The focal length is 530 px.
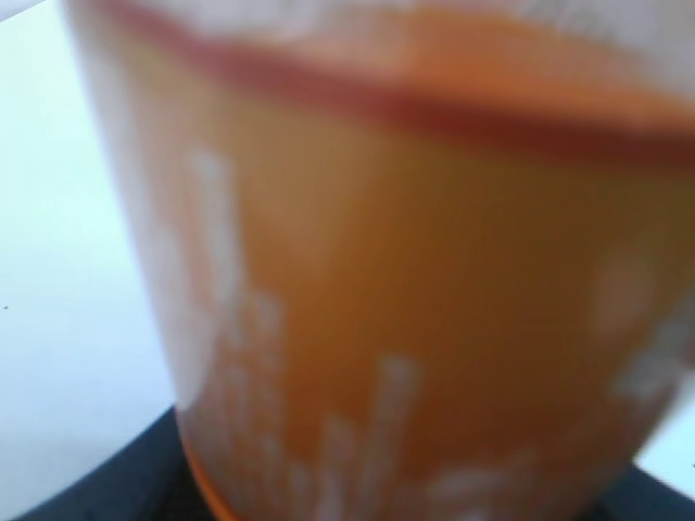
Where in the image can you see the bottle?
(413,283)

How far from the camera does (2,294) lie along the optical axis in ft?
0.646
